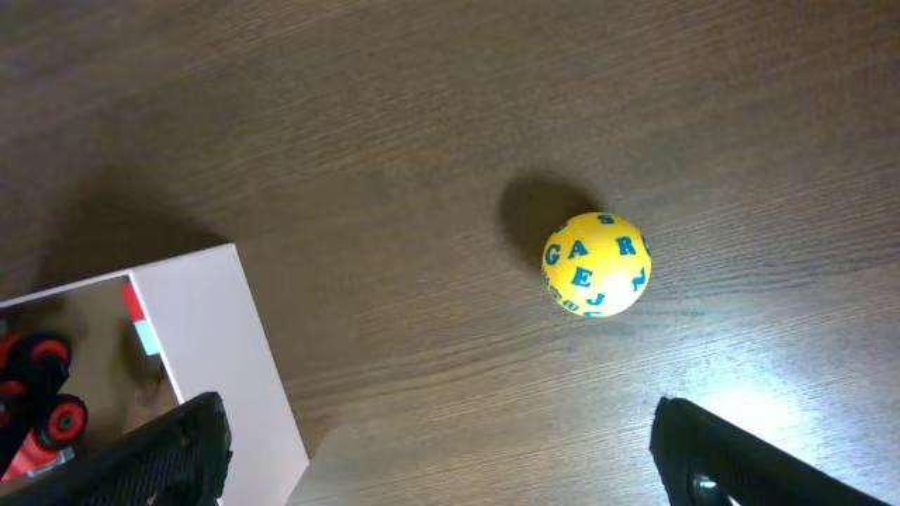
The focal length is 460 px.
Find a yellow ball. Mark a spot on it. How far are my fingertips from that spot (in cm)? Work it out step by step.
Where the fingertips would meet: at (444, 418), depth ~ 9.5 cm
Yellow ball: at (595, 269), depth ~ 26.2 cm
Ahead = object depth - fingertip depth = 26.2 - 9.5 = 16.7 cm
Right of the fingertips ~ 8.6 cm
Down from the fingertips ~ -2.5 cm
Straight-line distance = sqrt(ahead**2 + right**2 + down**2) = sqrt(16.7**2 + 8.6**2 + (-2.5)**2) = 18.9 cm
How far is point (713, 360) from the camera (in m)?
0.329
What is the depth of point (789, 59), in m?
0.296
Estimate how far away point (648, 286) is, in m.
0.324
